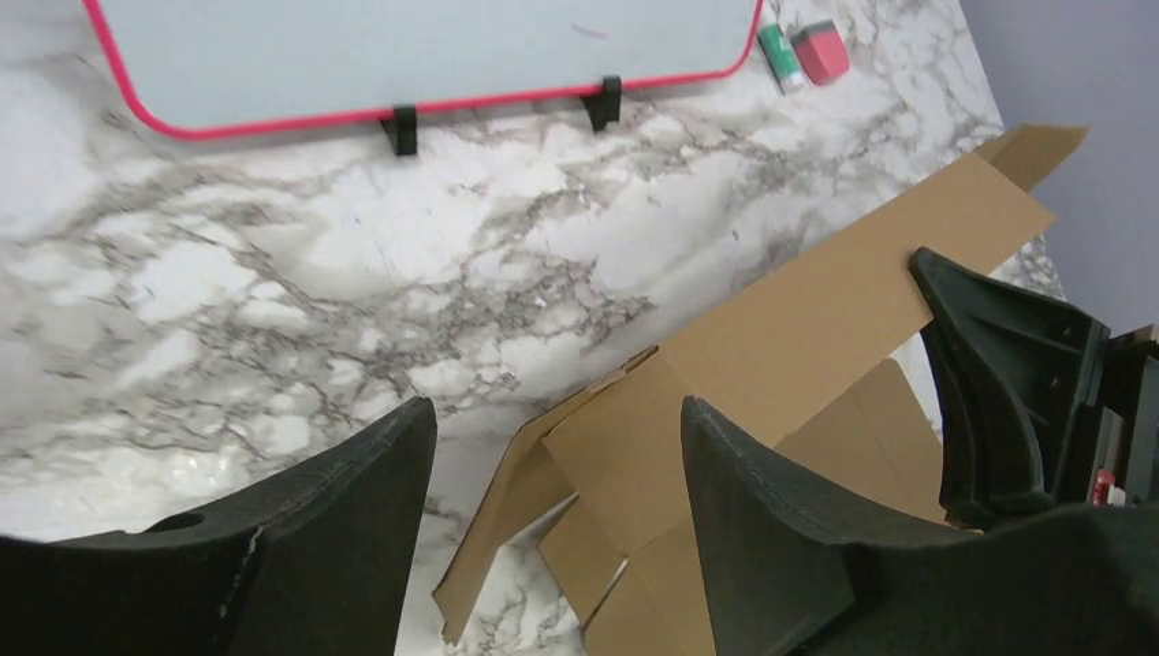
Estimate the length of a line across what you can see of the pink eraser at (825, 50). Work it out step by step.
True span ~ 4.4 cm
Endpoints: (800, 63), (842, 42)
Span in pixels = sqrt((842 - 800)**2 + (63 - 42)**2) = 47 px
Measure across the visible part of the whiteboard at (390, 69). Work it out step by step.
True span ~ 40.3 cm
Endpoints: (114, 69), (734, 69)
Span in pixels = 734 - 114 = 620 px
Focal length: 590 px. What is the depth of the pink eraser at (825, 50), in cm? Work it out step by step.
Depth = focal length * true span / span in pixels = 590 * 4.4 / 47 = 55.2 cm
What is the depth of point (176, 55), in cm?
28.5
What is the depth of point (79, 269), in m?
0.297
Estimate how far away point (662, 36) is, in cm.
42.2
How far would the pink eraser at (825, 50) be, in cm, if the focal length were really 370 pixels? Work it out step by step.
Depth = focal length * true span / span in pixels = 370 * 4.4 / 47 = 34.6 cm
